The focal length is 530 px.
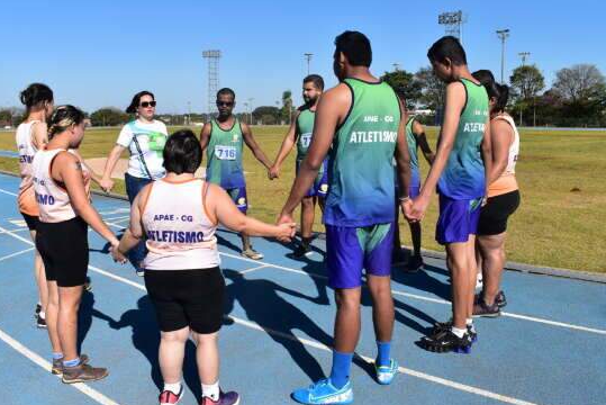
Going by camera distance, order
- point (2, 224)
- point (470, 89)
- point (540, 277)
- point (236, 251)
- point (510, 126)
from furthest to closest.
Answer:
point (2, 224), point (236, 251), point (540, 277), point (510, 126), point (470, 89)

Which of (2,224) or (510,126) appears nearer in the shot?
(510,126)

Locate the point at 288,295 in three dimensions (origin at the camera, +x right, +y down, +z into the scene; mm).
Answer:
(-150, 955, 5450)

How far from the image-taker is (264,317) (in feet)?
15.9

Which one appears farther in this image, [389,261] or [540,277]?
[540,277]

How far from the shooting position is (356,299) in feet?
10.7

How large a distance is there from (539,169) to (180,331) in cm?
1780

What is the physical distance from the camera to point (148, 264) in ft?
9.81

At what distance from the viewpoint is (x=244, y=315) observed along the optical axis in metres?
4.89

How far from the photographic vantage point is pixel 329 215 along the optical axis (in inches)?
127

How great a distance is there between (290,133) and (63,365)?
3.78 metres

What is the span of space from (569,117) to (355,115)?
2582 inches

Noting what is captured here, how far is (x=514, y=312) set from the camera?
4.87 metres

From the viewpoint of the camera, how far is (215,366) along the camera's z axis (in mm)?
3159

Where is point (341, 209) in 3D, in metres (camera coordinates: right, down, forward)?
(0.23, 0.04, 3.18)

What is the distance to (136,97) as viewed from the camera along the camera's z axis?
5.88m

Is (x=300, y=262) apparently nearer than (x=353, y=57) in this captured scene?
No

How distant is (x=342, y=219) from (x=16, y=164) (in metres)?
21.4

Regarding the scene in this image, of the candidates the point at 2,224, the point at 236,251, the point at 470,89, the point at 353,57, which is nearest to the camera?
the point at 353,57

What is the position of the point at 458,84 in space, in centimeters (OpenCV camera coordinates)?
(106, -81, 364)

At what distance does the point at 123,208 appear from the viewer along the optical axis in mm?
11106

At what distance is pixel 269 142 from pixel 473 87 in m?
34.8

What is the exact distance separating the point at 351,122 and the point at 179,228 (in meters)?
1.14
